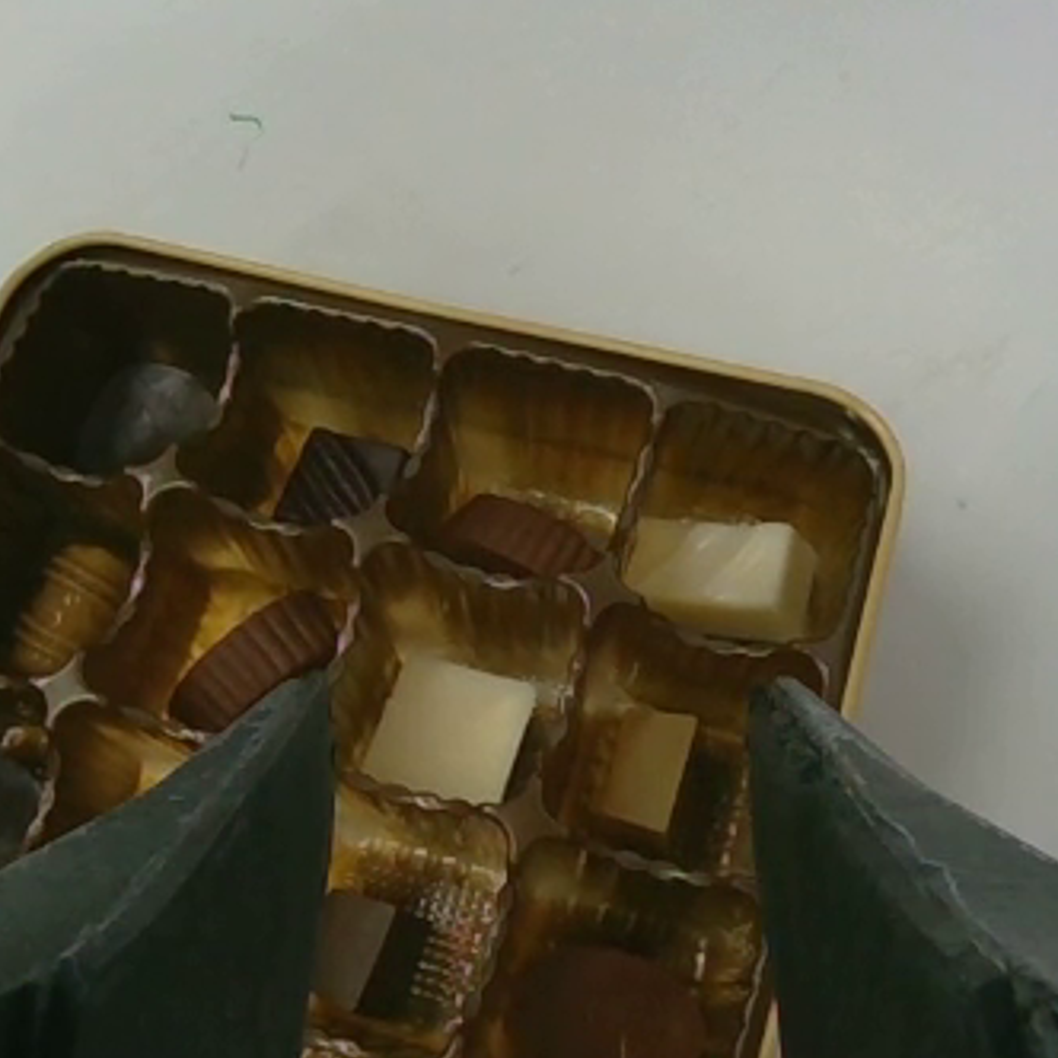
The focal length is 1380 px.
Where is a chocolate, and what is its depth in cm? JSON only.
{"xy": [282, 642], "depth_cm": 26.3}
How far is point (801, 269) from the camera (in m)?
0.325
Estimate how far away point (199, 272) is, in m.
0.272
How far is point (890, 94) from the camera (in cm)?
34.2
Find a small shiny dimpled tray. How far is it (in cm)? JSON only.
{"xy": [272, 473], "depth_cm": 28.6}
